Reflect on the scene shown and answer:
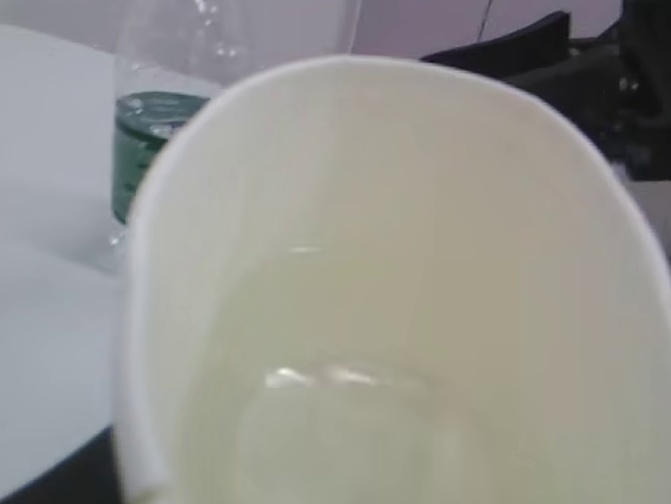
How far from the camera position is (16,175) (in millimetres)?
396

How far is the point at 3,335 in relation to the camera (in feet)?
0.947

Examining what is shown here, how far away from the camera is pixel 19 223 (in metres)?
0.356

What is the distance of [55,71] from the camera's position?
0.536 metres

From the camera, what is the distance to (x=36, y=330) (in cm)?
29.5

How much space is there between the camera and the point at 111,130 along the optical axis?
470 mm

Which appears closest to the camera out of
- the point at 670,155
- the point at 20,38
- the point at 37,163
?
the point at 670,155

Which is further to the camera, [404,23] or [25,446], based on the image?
[404,23]

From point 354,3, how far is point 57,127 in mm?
1461

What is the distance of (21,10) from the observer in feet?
2.110

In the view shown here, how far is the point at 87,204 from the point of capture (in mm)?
385

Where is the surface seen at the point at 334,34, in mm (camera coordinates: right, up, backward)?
(-2, 573, -1698)

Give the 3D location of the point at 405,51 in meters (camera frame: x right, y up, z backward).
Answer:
(0.202, 0.579, -1.861)

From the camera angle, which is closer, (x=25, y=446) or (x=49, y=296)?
(x=25, y=446)

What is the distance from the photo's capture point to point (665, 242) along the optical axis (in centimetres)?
189.6

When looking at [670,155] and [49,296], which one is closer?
[670,155]

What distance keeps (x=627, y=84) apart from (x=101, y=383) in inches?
9.31

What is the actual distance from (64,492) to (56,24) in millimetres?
734

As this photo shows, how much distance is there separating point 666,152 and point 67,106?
1.366ft

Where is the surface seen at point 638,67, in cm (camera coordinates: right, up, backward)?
(11.0, 6.7, -23.5)

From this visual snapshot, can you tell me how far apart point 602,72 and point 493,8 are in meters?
1.668

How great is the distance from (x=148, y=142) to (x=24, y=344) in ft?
0.331

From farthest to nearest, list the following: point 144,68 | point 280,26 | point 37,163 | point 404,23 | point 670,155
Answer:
point 404,23 > point 280,26 > point 37,163 > point 144,68 > point 670,155
